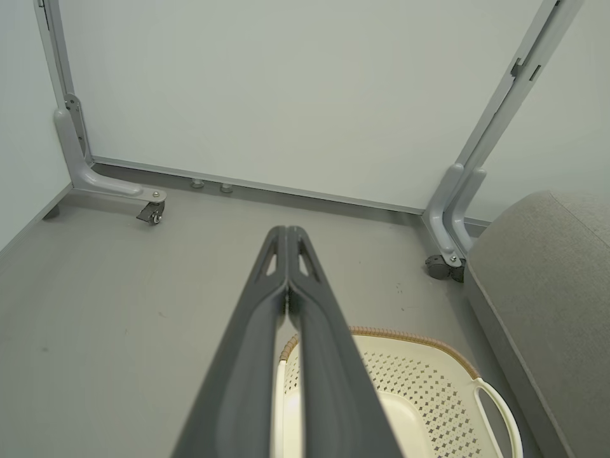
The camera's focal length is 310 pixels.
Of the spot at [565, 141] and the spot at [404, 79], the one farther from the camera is the spot at [565, 141].
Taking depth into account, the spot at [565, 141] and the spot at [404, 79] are 46.5 centimetres apart.
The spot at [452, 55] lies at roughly 66.6 centimetres from the camera.
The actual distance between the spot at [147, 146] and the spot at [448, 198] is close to 82.5 centimetres.
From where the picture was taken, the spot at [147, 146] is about 75.2 centimetres away.
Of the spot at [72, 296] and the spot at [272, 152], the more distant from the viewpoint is the spot at [272, 152].
